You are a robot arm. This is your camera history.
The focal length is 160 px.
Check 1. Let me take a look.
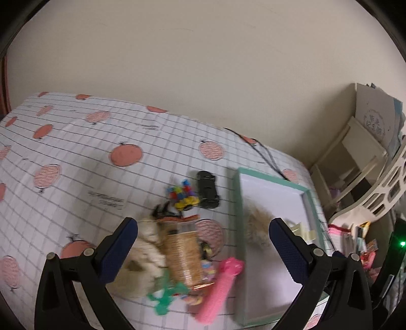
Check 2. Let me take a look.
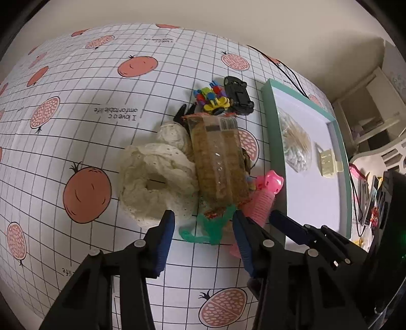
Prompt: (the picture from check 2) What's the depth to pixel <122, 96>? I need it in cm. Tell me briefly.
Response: About 18 centimetres.

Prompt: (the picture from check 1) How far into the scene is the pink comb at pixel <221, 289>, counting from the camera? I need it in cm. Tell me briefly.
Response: The camera is 16 centimetres from the pink comb at pixel <221, 289>.

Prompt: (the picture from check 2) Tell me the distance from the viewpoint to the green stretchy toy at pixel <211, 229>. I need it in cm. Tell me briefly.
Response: The depth is 15 centimetres.

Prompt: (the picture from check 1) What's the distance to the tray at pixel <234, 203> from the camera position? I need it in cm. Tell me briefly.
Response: 29 centimetres from the camera.

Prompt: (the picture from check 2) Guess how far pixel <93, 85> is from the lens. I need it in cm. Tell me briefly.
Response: Looks like 17 centimetres.

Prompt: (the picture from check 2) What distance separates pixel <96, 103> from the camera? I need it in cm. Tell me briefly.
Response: Approximately 17 centimetres.

